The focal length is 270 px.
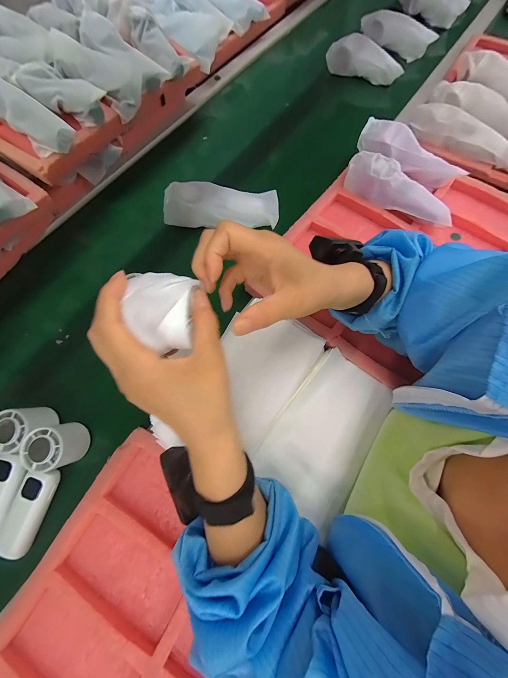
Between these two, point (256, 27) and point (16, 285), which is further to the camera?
point (256, 27)

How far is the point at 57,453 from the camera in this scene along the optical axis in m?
0.33

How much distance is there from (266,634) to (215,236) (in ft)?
0.98

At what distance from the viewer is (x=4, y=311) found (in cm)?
51.2

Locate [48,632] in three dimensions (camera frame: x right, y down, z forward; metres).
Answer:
(-0.224, 0.320, 0.291)

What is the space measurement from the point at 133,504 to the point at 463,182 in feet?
2.43

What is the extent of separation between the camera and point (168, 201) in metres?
0.47

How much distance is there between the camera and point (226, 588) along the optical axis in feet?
0.66

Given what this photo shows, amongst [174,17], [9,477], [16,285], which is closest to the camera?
[9,477]

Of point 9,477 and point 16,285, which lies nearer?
point 9,477

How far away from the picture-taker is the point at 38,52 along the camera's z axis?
477 mm

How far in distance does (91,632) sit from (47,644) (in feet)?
0.17

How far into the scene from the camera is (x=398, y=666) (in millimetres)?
133

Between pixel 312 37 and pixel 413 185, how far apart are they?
82.8cm

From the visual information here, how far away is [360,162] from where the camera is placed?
18.36 inches

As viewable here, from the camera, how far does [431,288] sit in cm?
28.4

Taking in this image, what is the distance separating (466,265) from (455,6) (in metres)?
0.94

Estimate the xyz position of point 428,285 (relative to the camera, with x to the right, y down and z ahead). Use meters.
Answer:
(0.187, -0.057, 0.286)

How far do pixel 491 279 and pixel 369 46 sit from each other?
699 mm

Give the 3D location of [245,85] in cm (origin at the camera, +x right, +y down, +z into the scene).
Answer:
(-2.6, -72.4, 76.4)

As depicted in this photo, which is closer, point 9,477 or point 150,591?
point 150,591

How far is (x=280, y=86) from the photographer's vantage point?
0.84 metres

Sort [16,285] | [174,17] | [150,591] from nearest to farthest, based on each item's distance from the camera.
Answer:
1. [150,591]
2. [16,285]
3. [174,17]
